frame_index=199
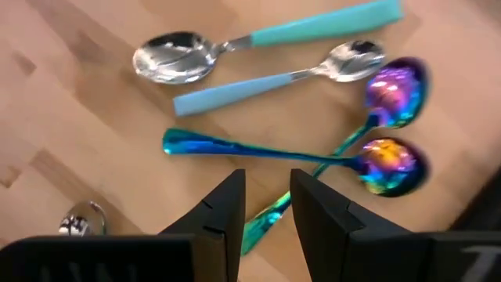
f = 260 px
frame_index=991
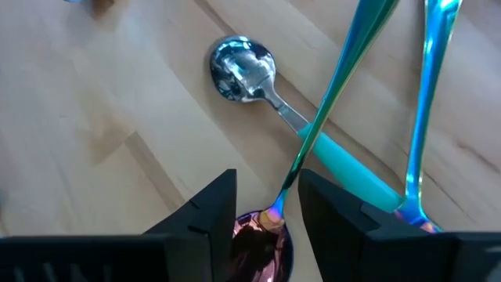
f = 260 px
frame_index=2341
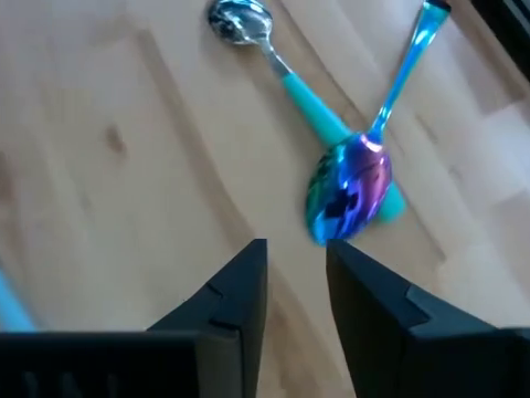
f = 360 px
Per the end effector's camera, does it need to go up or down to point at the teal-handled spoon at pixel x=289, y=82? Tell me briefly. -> In the picture, up.
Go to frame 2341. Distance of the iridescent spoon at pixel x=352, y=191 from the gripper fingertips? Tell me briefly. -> 106 mm from the fingertips.
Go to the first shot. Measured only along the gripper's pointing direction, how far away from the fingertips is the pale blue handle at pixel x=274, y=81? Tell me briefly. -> Looks like 99 mm.
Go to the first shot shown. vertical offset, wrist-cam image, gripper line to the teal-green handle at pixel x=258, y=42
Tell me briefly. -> Approximately 57 mm up.
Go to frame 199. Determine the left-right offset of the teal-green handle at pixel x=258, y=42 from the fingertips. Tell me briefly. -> My estimate is 4 mm left.
